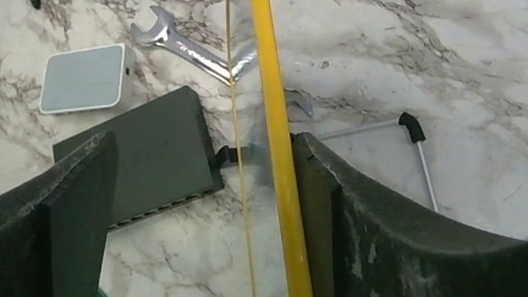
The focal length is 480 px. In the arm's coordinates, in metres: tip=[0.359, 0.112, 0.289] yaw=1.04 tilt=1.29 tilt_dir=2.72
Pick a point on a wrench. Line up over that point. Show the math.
Wrench: pixel (163, 37)
Where the gripper would land: (340, 227)
Offset right in the image ≈ -0.162 m
Offset up in the image ≈ 0.199 m
Image right, in the arm's axes = (cos(yaw), sin(yaw)) = (cos(1.04), sin(1.04)) = (0.506, 0.862)
Image up, in the arm's axes = (-sin(yaw), cos(yaw)) = (-0.862, 0.506)
Move = offset right × image right + offset up × image up = -0.162 × (0.506, 0.862) + 0.199 × (-0.862, 0.506) = (-0.254, -0.039) m
New position = tip + move = (0.359, 0.112) + (-0.254, -0.039) = (0.105, 0.073) m
Distance to move = √((-0.254)² + (-0.039)²) = 0.257 m
Lined up before the move (within 0.02 m)? 0.257 ≥ 0.02, so no
